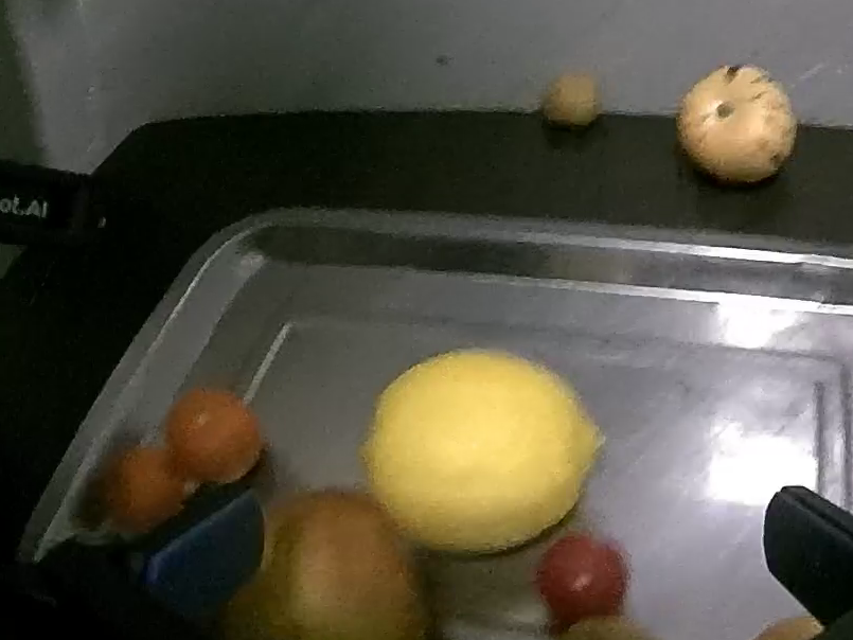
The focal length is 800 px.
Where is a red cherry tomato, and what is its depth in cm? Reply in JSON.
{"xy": [582, 578], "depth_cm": 20.2}
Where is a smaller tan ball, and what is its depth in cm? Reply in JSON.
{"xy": [572, 100], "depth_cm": 35.6}
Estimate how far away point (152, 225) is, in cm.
38.8
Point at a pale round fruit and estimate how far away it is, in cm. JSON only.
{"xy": [738, 124], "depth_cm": 30.5}
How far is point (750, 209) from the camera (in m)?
0.321
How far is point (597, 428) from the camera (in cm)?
28.1
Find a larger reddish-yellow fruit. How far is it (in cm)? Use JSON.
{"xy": [336, 591], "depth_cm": 17.5}
